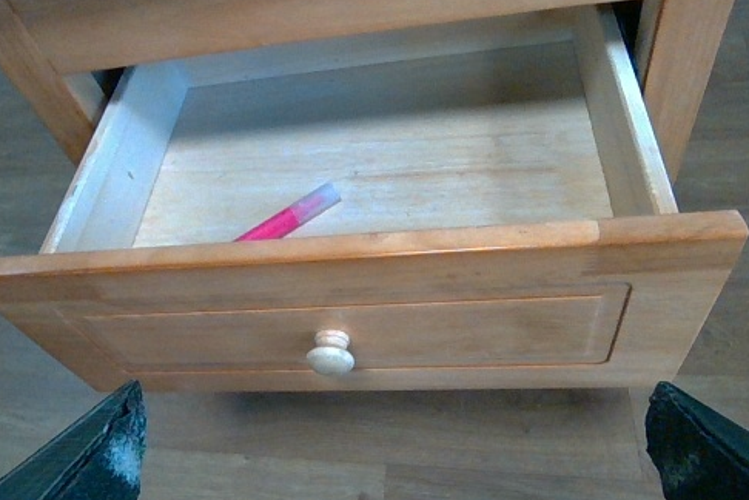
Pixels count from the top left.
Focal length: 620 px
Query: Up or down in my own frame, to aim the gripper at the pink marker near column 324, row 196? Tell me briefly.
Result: Move down.
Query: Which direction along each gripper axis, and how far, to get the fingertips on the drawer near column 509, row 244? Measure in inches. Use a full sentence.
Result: Shift 2.6 in to the right, 2.1 in down and 5.9 in forward.
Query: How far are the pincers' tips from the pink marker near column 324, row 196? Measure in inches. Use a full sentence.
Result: The straight-line distance between the gripper tips and the pink marker near column 324, row 196 is 13.3 in.
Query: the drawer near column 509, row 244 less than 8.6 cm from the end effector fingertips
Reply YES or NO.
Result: NO
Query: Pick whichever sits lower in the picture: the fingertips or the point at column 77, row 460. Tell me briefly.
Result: In the picture, the point at column 77, row 460 appears lower than the fingertips.
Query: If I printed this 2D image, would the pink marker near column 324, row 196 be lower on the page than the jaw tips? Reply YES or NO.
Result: NO.
